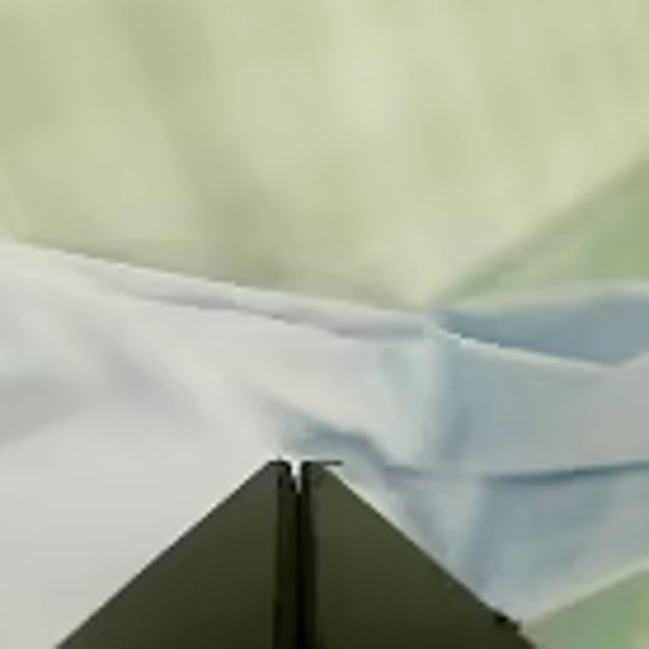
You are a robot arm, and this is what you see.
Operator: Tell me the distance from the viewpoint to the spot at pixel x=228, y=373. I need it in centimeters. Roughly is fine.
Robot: About 42 cm from the camera.
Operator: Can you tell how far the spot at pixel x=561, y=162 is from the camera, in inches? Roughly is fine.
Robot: Around 26 in.
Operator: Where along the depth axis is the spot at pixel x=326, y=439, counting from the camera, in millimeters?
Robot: That's 459 mm.
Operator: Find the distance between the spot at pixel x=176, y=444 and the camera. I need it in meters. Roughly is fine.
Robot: It's roughly 0.40 m from the lens.
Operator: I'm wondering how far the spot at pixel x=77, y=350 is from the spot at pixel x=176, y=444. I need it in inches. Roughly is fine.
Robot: Looks like 2 in.
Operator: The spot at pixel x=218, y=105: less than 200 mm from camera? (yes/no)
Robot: no
